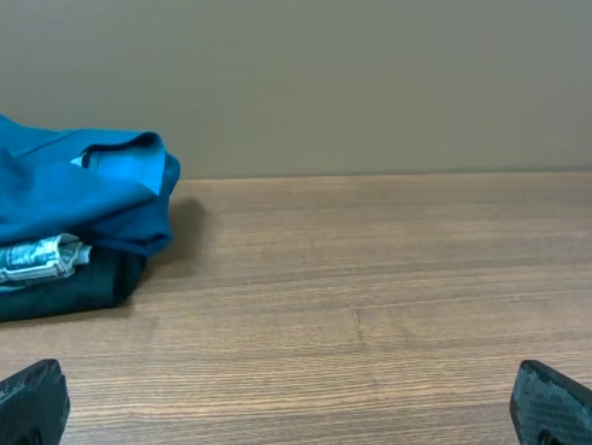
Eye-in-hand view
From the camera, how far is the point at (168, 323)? I'd estimate 0.367 metres.
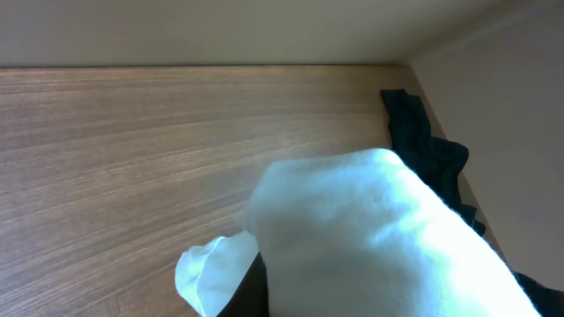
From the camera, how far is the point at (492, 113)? I'd estimate 0.759 metres.
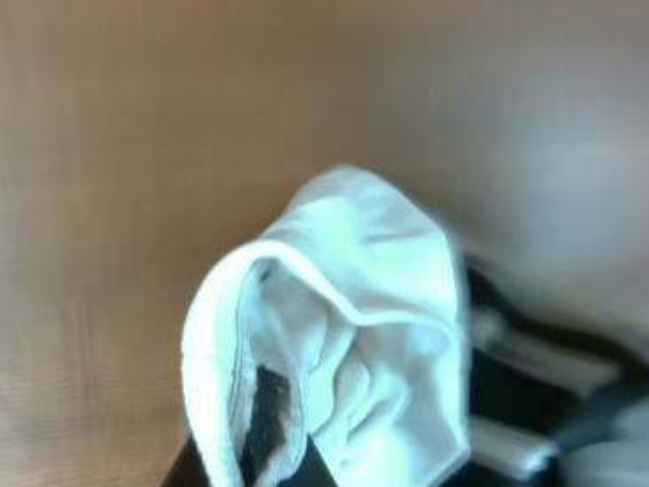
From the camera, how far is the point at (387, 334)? I'd estimate 0.166 metres.
